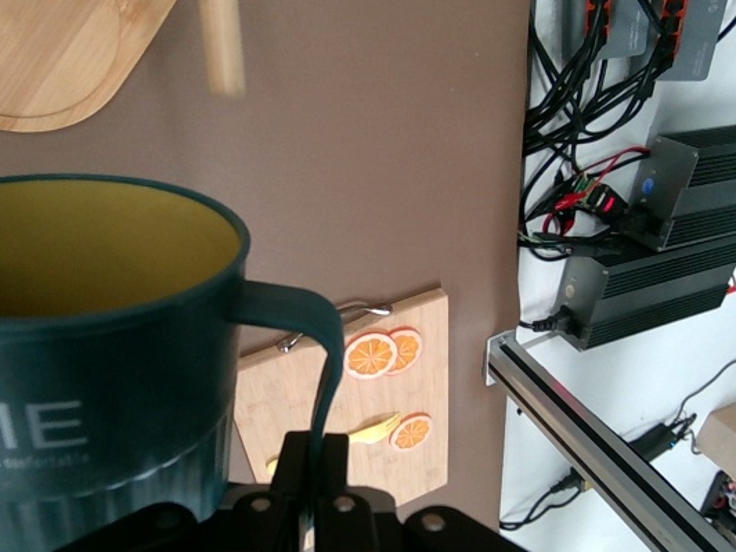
**From the camera, how far is pixel (309, 477) (centimeters)?**
around 14.7 centimeters

**From the camera, how far is pixel (6, 205) (centimeters)?**
around 13.5 centimeters

**From the camera, how far is pixel (93, 40) (centimeters)?**
around 31.9 centimeters

**From the camera, how far is pixel (713, 223) (centimeters)?**
around 62.7 centimeters

**From the camera, how far is pixel (477, 107) (centimeters)?**
around 47.3 centimeters

**From the camera, how far is pixel (343, 472) (centimeters)?**
around 13.5 centimeters

**How far away from the viewer does pixel (22, 32) sit (centimeters)?**
around 30.2 centimeters

